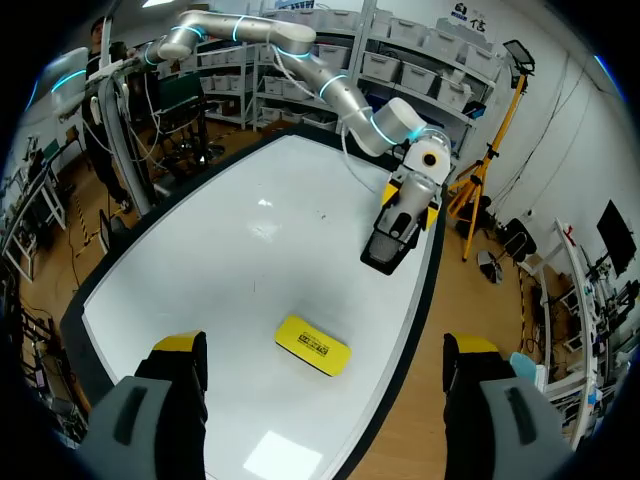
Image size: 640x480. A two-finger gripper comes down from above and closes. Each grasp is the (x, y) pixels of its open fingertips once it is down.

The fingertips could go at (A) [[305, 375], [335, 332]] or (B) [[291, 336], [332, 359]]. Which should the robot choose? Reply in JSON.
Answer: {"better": "A", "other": "too_narrow"}

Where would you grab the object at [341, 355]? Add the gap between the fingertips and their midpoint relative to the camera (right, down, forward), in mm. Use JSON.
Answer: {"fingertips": [[299, 367], [324, 329]], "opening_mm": 72, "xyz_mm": [-20, 155, 290]}

